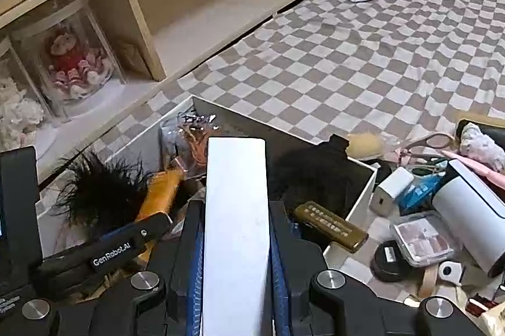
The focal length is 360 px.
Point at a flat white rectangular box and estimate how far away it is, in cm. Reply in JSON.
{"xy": [237, 232], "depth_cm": 9.9}
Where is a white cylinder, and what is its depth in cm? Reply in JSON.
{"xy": [482, 220], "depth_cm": 29.6}
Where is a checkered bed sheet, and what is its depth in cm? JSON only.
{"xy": [435, 69], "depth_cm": 61.2}
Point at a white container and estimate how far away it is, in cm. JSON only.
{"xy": [362, 192], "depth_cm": 32.0}
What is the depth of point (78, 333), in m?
0.06
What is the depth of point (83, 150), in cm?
60.4
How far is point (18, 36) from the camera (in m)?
0.55
